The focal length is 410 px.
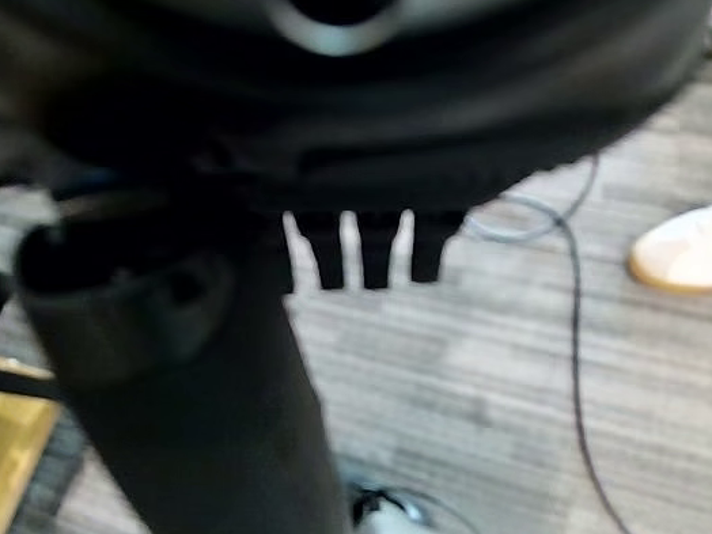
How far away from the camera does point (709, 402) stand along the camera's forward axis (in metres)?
0.459

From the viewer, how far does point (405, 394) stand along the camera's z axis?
52.3cm

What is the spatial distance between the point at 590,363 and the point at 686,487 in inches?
6.36

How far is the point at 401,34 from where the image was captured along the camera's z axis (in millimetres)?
53

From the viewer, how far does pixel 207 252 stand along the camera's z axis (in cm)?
7.3

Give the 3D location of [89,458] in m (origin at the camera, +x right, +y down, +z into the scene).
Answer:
(-0.368, 0.265, 0.574)

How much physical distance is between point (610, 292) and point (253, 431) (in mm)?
566

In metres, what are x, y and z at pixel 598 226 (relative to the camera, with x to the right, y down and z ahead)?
(0.344, -0.058, 0.570)

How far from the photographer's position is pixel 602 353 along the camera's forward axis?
19.73 inches

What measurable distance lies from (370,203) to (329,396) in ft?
1.642

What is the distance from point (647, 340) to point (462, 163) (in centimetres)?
56.9

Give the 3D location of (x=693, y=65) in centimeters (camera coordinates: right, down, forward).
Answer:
(5.1, -3.0, 6.1)

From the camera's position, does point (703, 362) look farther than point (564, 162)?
Yes

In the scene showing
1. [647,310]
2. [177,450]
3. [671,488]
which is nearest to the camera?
[177,450]

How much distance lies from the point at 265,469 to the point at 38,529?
67.1 centimetres

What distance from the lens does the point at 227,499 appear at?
98 millimetres

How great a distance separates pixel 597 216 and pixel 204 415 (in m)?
0.628

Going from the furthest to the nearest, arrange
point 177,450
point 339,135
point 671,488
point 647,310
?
point 647,310 → point 671,488 → point 177,450 → point 339,135

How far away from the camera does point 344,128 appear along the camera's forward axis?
0.061 meters

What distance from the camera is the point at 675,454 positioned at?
0.445 metres

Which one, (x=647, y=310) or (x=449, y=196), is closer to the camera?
(x=449, y=196)

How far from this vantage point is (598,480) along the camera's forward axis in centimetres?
44.8

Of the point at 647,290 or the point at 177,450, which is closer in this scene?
the point at 177,450
